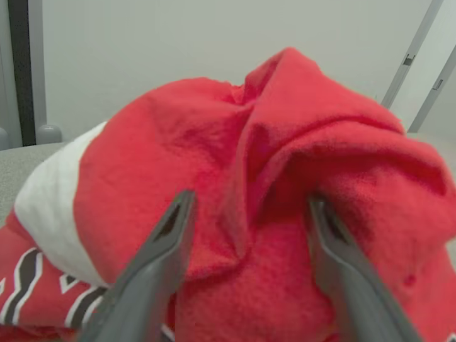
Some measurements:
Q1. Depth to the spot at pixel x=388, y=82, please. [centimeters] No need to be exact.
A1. Close to 104 centimeters.

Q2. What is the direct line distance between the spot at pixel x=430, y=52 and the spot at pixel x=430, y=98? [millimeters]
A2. approx 143 millimeters

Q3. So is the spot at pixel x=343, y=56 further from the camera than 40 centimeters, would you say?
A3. yes

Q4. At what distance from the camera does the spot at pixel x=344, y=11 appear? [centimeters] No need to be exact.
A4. The camera is 76 centimeters from the spot at pixel x=344, y=11.

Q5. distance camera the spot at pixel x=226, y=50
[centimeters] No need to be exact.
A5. Maybe 66 centimeters.

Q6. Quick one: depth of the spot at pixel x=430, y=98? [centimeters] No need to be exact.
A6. The camera is 96 centimeters from the spot at pixel x=430, y=98.

